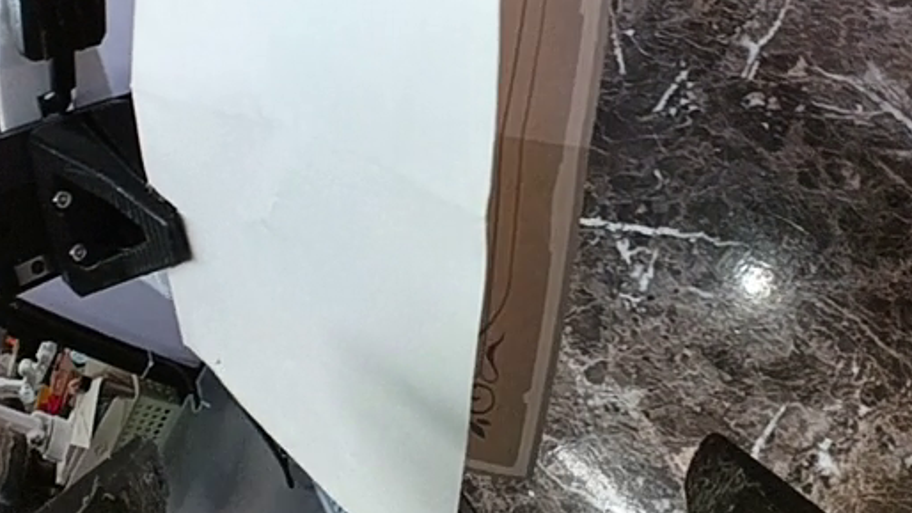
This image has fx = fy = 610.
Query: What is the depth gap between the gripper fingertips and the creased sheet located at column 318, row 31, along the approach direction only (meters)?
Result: Approximately 0.041 meters
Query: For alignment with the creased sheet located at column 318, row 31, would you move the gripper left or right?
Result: Left
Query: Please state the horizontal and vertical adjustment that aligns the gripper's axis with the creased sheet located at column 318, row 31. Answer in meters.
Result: Left: 0.019 meters, up: 0.065 meters
